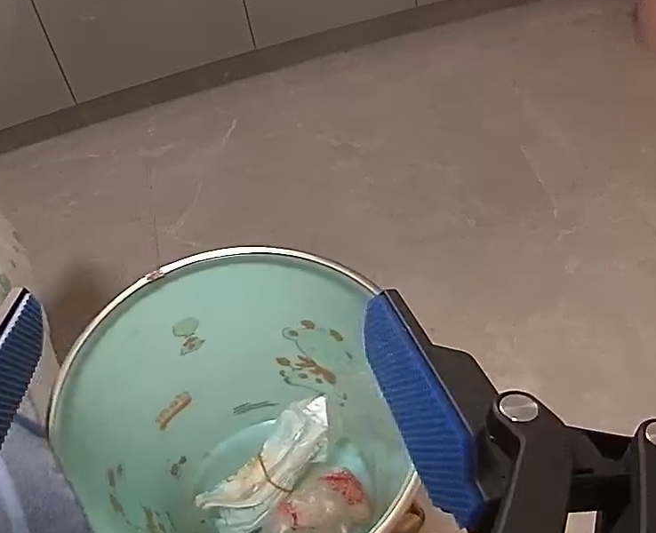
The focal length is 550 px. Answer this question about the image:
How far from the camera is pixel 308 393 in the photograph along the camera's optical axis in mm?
465

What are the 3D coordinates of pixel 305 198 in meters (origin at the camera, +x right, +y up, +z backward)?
(-0.039, 0.117, -0.942)

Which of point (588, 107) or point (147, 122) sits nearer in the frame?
point (588, 107)

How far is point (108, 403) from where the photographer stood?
0.34m

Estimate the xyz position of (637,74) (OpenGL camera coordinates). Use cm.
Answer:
(72.9, 37.9, -105.2)

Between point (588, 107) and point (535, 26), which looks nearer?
point (588, 107)

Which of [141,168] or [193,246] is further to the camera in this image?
[141,168]

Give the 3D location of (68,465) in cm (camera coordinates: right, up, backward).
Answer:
(-13.7, -12.0, -27.3)

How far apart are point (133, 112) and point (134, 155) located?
0.511ft

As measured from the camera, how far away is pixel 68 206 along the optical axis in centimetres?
99.1

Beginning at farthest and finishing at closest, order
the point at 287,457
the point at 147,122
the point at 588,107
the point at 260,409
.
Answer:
the point at 147,122 → the point at 588,107 → the point at 260,409 → the point at 287,457

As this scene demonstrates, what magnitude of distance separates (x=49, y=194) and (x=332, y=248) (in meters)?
0.61

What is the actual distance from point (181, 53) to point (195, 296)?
88.6 centimetres

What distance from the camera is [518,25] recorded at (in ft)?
4.00

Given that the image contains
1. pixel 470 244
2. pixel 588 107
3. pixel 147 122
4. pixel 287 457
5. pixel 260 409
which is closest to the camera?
pixel 287 457

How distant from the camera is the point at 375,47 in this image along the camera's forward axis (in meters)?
1.21

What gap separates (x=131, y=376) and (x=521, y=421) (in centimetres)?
32.7

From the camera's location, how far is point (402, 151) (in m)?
0.99

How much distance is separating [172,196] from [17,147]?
1.587ft

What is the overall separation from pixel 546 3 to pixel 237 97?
0.88m

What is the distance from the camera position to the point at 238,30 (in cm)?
108.4

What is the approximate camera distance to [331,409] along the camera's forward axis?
0.45m

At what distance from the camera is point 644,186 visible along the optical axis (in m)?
0.86
